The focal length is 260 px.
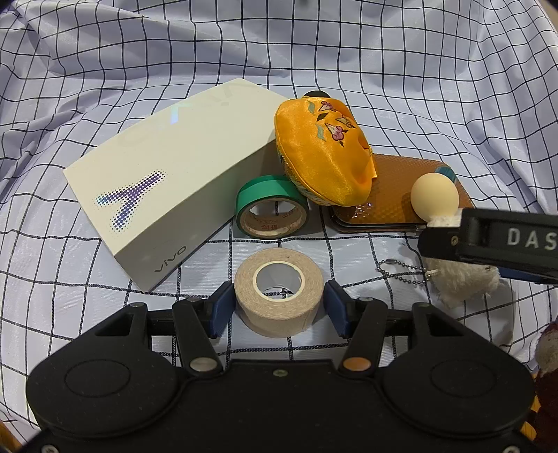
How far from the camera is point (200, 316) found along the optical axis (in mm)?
101

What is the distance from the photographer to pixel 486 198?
22.5 centimetres

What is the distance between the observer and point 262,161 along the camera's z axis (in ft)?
0.548

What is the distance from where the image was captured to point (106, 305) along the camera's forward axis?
0.447ft

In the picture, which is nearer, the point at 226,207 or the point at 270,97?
the point at 226,207

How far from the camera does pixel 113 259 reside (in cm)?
15.6

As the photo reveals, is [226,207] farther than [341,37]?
No

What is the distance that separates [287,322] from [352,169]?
0.088 meters

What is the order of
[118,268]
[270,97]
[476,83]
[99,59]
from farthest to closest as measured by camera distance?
[476,83]
[99,59]
[270,97]
[118,268]

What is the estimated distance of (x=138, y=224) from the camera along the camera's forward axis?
116 mm

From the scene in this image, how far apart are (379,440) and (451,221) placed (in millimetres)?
151

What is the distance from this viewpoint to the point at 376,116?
301 mm

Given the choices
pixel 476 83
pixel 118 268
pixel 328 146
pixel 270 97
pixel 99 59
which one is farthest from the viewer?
pixel 476 83

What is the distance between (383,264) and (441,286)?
45 millimetres

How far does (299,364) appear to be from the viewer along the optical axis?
6.0 cm

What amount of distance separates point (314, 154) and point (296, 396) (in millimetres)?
111

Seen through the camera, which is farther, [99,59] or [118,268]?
[99,59]

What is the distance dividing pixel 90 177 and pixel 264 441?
162mm

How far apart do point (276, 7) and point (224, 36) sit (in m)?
0.081

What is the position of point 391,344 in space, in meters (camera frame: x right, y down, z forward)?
(0.069, 0.073, 0.140)

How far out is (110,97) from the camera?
0.882 ft

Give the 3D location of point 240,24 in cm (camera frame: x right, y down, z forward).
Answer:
(-5.6, -27.3, 26.9)

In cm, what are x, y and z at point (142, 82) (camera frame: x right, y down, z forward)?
(-19.6, -20.4, 28.6)
